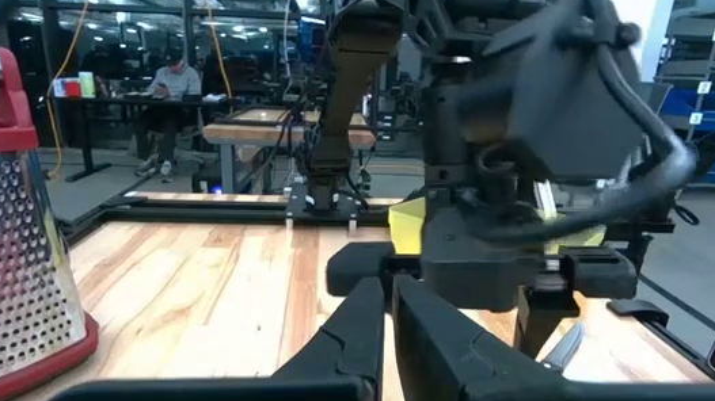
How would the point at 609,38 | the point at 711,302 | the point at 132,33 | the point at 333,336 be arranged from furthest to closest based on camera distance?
the point at 132,33, the point at 711,302, the point at 609,38, the point at 333,336

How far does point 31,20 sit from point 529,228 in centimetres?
541.1

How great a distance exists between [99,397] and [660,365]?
51.6 cm

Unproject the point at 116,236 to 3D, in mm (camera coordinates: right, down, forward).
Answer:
(-378, 57, 678)

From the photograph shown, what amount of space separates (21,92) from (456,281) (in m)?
0.35

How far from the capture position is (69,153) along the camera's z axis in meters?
4.29

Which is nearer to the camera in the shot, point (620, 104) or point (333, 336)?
point (333, 336)

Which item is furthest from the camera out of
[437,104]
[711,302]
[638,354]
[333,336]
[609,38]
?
[711,302]

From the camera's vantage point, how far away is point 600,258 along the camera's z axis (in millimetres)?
259

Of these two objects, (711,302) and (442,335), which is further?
(711,302)

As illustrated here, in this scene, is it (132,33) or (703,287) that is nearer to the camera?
(703,287)

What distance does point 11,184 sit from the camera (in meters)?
0.32

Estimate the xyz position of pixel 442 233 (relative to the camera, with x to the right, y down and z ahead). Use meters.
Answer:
(0.046, 0.018, 0.239)

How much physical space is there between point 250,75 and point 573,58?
456.6cm

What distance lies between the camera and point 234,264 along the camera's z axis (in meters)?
0.60

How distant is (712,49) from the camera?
166.22 inches

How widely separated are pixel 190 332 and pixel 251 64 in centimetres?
436.1

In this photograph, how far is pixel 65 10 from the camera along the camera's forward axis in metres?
4.24

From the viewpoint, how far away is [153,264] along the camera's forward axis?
0.59 metres

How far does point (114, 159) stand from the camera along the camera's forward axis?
446.3cm

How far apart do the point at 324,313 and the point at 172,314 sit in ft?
0.54

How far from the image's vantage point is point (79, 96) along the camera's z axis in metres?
3.84

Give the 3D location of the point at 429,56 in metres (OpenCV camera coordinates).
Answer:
(0.043, -0.086, 0.266)
